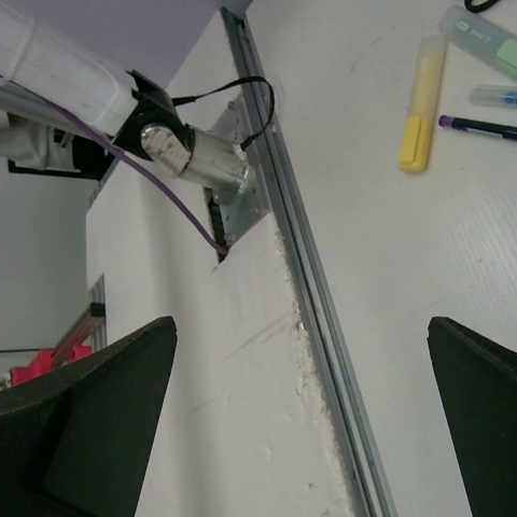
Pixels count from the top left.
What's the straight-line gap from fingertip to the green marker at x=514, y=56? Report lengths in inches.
Approximately 10.7 in.

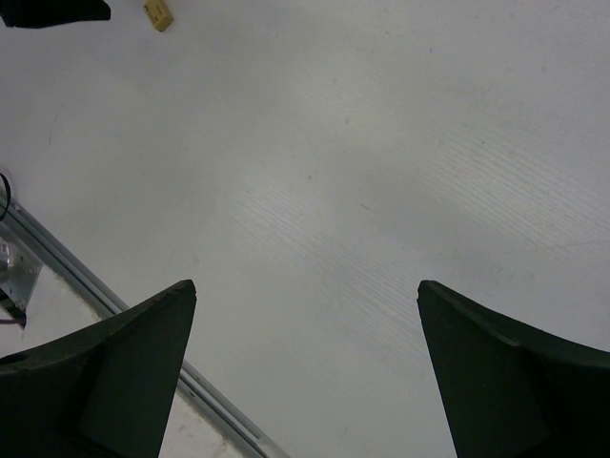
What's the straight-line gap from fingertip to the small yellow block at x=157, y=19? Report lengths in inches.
Approximately 16.4 in.

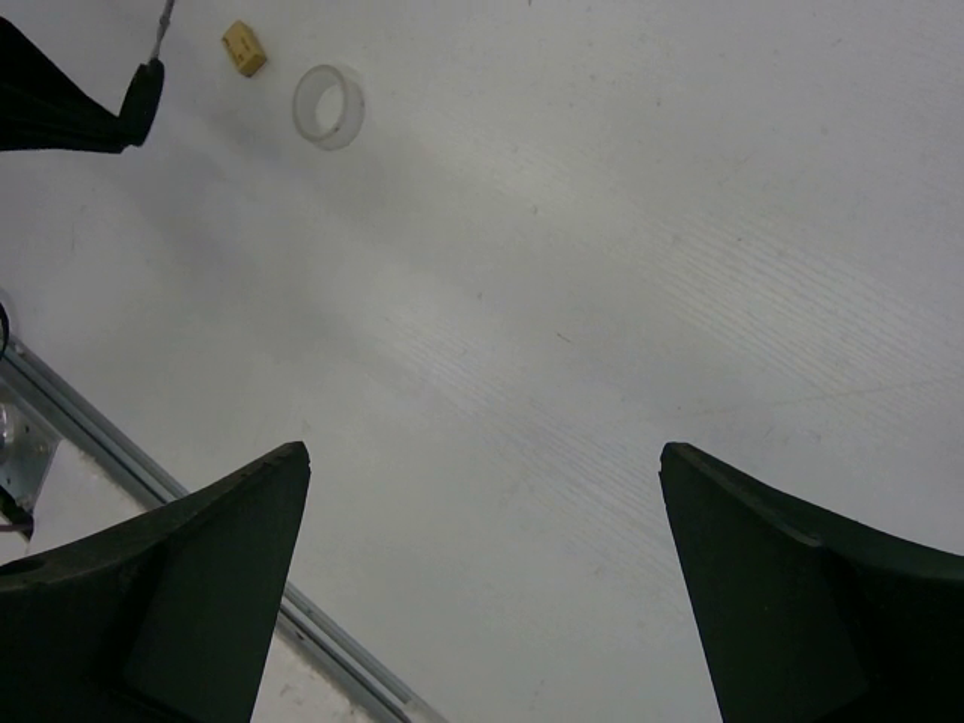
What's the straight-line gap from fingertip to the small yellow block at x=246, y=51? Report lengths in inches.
Approximately 16.7 in.

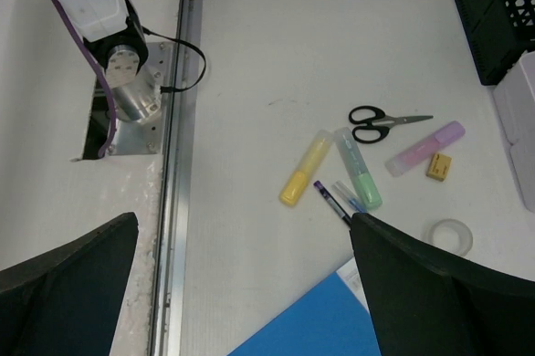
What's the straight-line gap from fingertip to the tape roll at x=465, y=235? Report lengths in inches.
Approximately 15.8 in.

